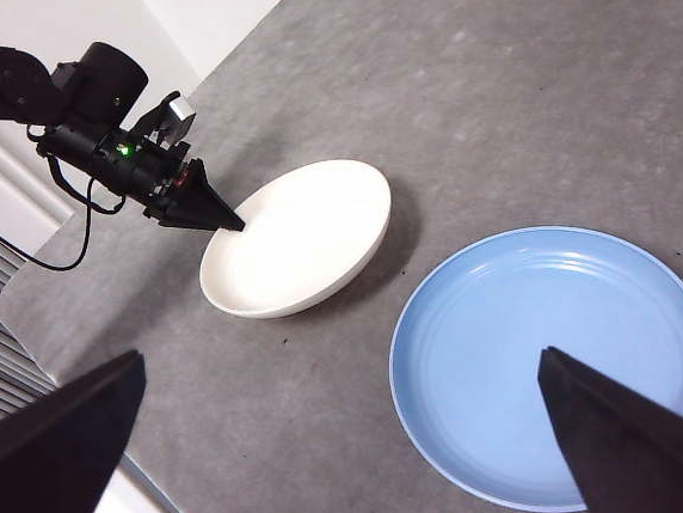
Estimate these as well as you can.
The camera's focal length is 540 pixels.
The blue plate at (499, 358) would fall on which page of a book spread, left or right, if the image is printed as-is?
Right.
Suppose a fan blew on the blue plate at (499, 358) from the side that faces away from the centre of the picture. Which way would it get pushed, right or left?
Left.
